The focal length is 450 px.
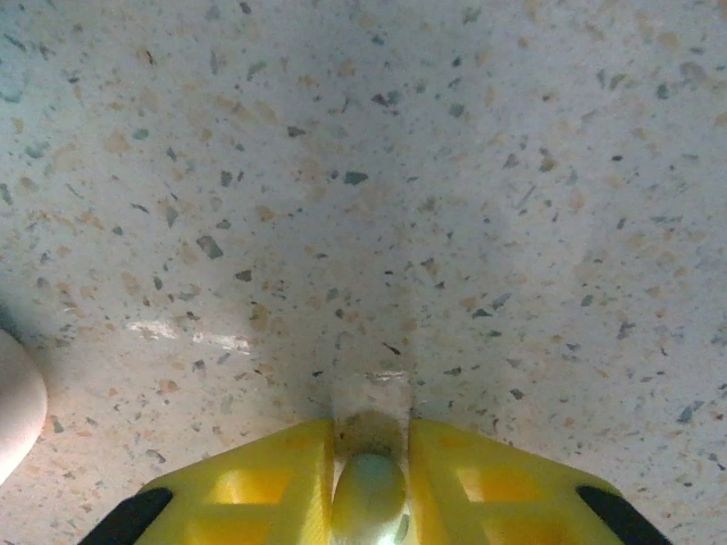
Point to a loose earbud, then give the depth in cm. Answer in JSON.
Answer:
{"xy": [370, 493], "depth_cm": 8.6}

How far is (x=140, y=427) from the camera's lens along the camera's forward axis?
94 millimetres

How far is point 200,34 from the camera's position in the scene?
65 millimetres

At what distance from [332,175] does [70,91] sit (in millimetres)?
43

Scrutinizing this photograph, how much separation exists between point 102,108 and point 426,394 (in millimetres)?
76

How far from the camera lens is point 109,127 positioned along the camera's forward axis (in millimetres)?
71

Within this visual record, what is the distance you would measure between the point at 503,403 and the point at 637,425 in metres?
0.028

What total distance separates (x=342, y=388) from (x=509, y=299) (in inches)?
1.44

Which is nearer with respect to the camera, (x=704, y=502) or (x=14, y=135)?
(x=14, y=135)

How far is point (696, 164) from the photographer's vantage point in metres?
0.070

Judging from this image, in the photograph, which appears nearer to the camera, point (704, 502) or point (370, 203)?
point (370, 203)

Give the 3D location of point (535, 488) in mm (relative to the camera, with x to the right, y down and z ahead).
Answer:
(25, 31, 64)

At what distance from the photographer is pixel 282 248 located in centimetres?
7.8

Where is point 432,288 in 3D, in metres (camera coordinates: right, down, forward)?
(0.012, 0.002, 0.080)

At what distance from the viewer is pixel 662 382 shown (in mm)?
85

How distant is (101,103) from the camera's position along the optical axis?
2.73 inches

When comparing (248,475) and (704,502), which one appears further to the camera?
(704,502)

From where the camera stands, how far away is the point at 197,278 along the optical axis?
0.264ft
